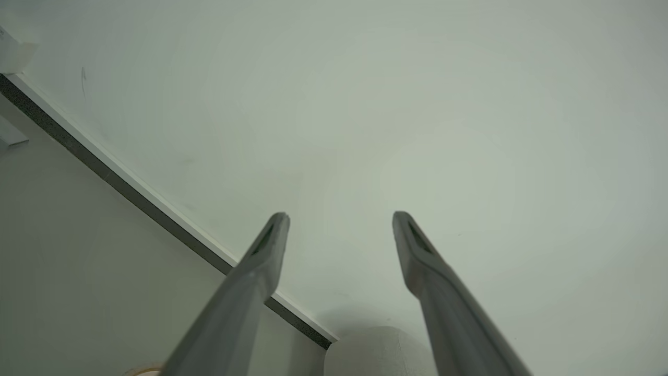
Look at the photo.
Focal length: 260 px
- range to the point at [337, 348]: 0.71 meters
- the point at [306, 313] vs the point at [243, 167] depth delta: 0.22 meters
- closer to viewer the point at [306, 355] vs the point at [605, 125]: The point at [605, 125]
